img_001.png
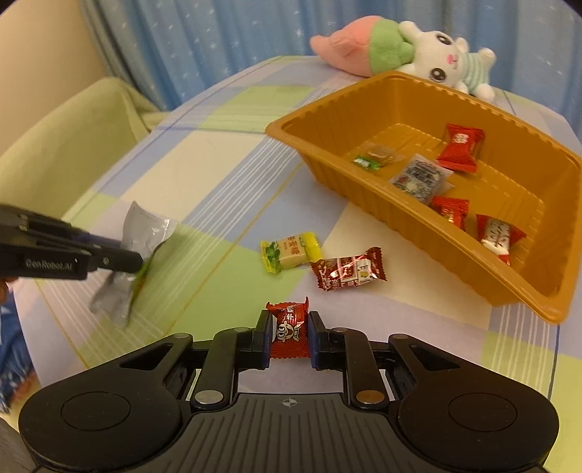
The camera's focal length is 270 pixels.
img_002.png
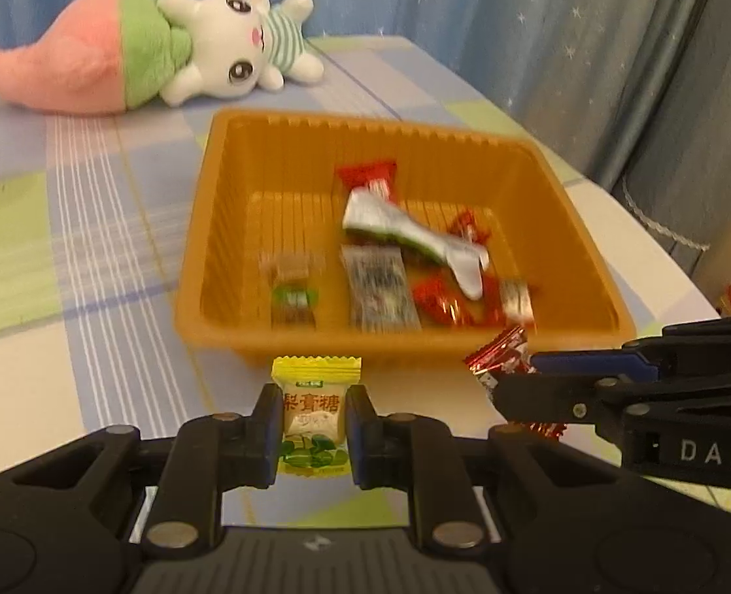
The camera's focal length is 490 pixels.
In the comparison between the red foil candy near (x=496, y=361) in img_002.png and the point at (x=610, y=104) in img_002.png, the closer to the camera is the red foil candy near (x=496, y=361) in img_002.png.
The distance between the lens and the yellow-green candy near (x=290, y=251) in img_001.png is 0.212 meters.
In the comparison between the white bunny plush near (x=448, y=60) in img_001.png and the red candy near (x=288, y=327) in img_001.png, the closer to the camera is the red candy.
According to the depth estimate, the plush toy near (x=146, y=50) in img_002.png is 0.379 meters from the camera.
